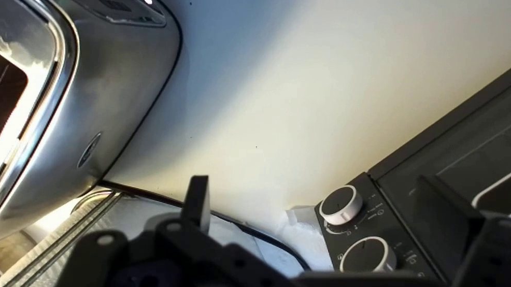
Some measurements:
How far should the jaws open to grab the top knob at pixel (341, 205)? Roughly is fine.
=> approximately 4 cm
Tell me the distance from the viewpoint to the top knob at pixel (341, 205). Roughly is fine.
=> approximately 36 cm
